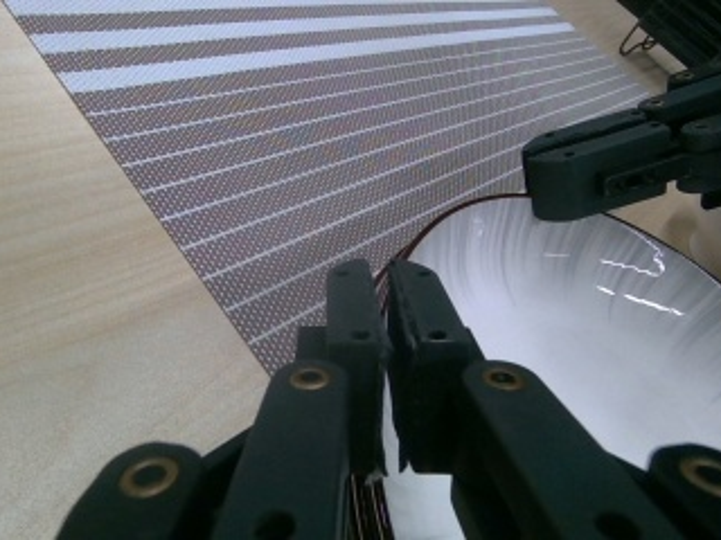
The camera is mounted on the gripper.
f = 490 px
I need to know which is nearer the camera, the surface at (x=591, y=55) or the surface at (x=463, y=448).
the surface at (x=463, y=448)
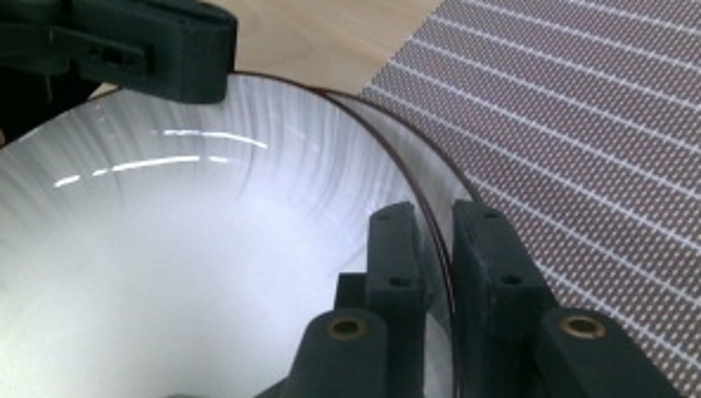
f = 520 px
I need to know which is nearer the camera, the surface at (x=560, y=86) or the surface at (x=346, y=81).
the surface at (x=560, y=86)
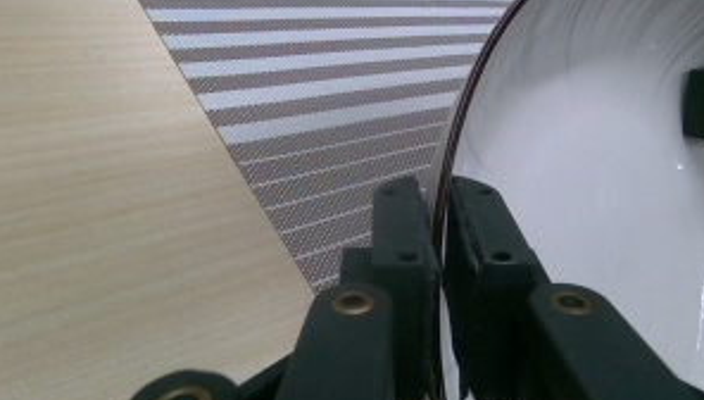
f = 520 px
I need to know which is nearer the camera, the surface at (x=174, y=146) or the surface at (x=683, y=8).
the surface at (x=683, y=8)
